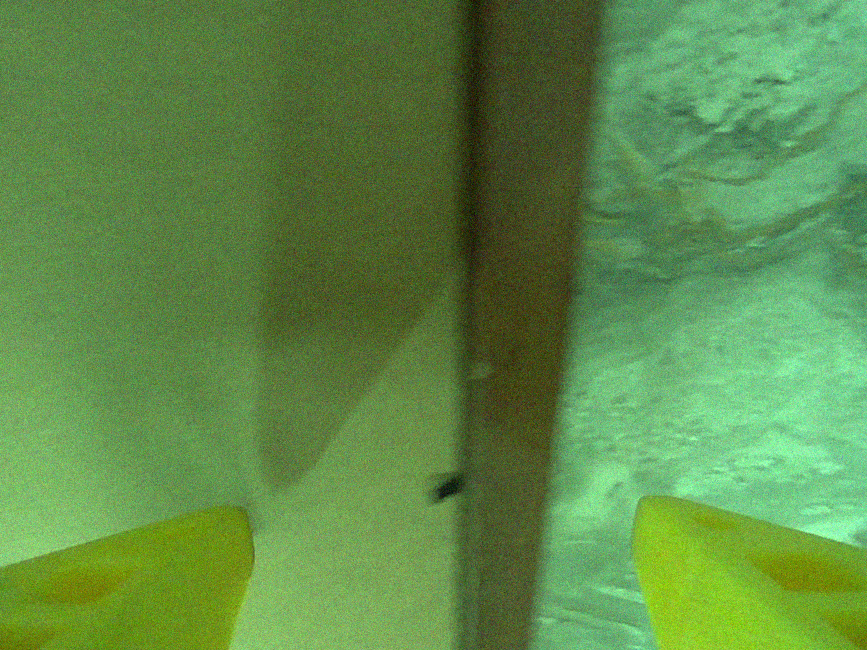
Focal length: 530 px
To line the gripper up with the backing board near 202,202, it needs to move 36mm to the left.
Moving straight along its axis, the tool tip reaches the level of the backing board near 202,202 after 10mm.
